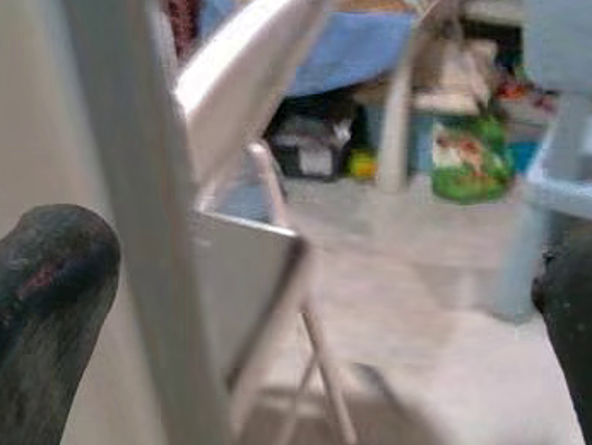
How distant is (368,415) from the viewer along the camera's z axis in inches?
40.43

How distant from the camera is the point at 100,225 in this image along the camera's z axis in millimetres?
100

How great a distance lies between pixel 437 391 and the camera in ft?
3.48

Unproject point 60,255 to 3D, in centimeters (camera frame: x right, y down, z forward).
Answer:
(-2.9, 0.4, 8.5)

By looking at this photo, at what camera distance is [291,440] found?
98.9 centimetres

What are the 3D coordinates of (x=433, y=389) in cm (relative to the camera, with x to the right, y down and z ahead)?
(20.8, 25.3, 106.4)

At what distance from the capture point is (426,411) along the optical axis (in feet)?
3.37

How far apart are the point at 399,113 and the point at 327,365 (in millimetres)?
656

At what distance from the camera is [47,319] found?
78 mm

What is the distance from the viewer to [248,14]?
396mm

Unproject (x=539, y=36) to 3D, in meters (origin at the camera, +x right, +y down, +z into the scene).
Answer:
(0.312, -0.239, 0.902)

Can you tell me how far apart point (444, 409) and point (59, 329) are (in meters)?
1.01

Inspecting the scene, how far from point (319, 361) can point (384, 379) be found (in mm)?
207

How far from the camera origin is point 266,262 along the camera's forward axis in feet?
2.39

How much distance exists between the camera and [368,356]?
111.9 centimetres
